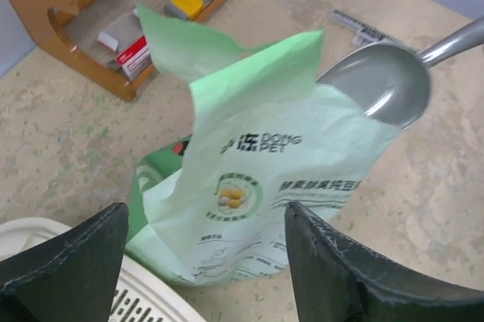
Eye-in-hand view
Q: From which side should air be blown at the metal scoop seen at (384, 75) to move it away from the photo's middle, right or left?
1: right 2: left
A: 2: left
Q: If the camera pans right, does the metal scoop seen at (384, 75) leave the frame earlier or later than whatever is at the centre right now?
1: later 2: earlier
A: 1: later
